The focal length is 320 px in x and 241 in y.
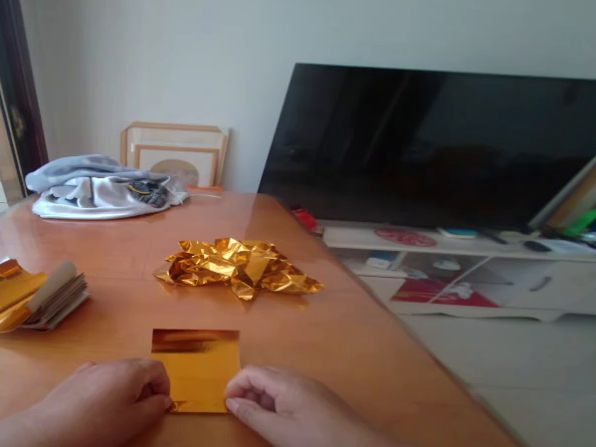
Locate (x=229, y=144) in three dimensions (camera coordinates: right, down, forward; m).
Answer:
(-0.318, -0.495, 1.591)

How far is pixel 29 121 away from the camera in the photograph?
40.40 inches

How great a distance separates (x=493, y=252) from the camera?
1.856 m

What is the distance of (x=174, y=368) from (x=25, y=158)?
1.201 metres

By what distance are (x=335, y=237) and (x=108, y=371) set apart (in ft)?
4.679

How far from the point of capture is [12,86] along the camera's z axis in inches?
36.57

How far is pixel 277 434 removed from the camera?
23.5 cm

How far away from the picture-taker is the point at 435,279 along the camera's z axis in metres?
2.017

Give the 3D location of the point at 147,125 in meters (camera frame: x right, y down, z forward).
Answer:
(-0.654, -0.601, 1.412)

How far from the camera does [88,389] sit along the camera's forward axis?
18.4 cm

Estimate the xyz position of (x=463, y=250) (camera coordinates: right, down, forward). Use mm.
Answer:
(681, 182, 1813)

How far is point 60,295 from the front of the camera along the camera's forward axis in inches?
12.35

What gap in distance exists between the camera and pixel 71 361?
0.270m

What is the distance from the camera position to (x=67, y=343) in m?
0.294
